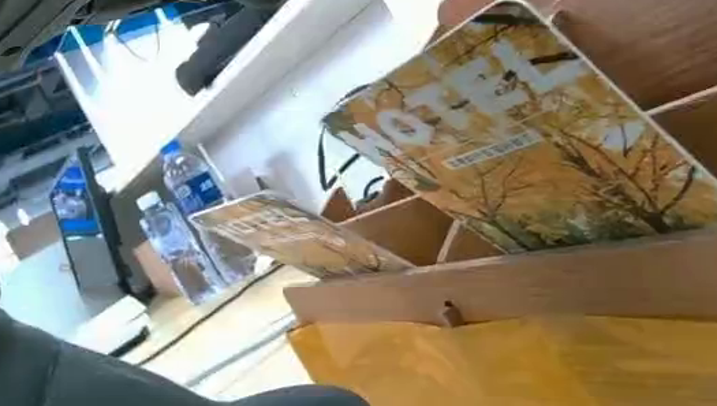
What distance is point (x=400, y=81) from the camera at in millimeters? 90
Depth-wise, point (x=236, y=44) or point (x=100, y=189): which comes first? point (x=236, y=44)
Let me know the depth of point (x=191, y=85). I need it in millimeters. 725
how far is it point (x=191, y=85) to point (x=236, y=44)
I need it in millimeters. 83
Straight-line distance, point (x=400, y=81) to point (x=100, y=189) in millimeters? 1226
